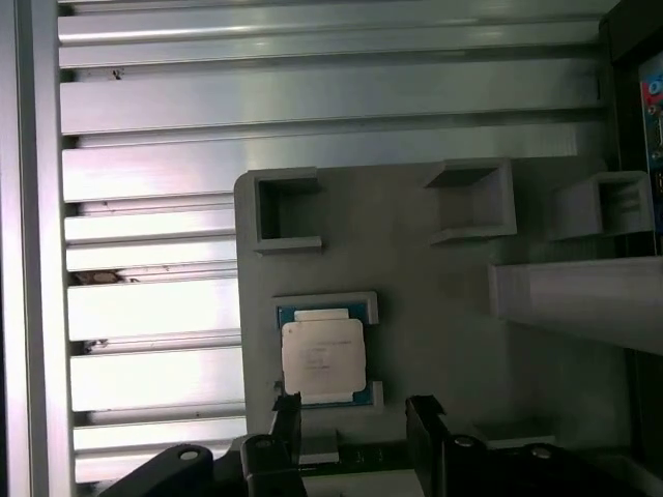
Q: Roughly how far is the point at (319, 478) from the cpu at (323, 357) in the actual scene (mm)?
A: 58 mm
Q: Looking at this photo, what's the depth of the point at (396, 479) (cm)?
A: 20.6 cm
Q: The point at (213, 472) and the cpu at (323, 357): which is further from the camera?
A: The cpu at (323, 357)
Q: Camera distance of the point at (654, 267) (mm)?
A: 111 mm
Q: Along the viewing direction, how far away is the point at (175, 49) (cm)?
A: 24.0 cm
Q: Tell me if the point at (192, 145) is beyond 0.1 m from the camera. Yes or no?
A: Yes
